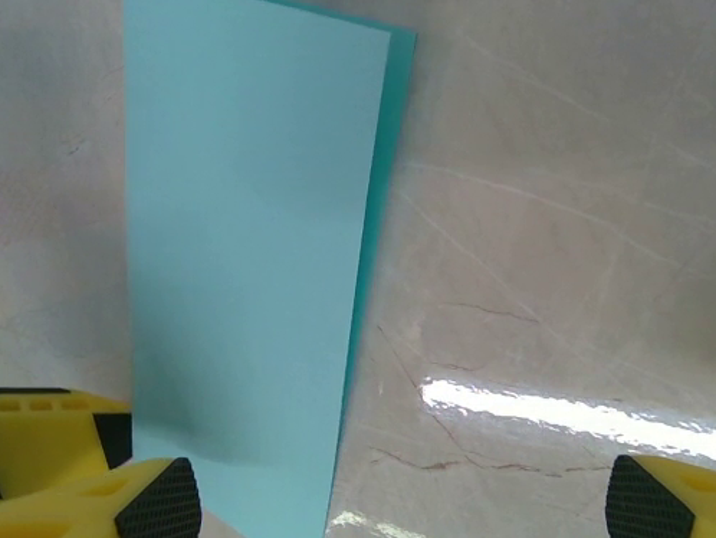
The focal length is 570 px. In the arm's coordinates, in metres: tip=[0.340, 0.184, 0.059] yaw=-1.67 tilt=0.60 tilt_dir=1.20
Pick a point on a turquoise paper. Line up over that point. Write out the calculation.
Turquoise paper: at (263, 101)
Spot straight below the gripper: (515, 370)
Error right in the picture: about -0.073 m
Error up in the picture: about 0.060 m
Picture right, in the arm's axes = (cos(yaw), sin(yaw)) = (cos(-1.67), sin(-1.67)) = (-0.099, -0.995)
Picture up, in the arm's axes = (-sin(yaw), cos(yaw)) = (0.995, -0.099)
Move = error right * picture right + error up * picture up = -0.073 * (-0.099, -0.995) + 0.060 * (0.995, -0.099) = (0.067, 0.067) m
Target = tip + move = (0.340, 0.184) + (0.067, 0.067) = (0.407, 0.251) m
Distance to move = sqrt(0.067^2 + 0.067^2) = 0.095 m
Lined up already (within 0.02 m)? 0.095 >= 0.02, so no
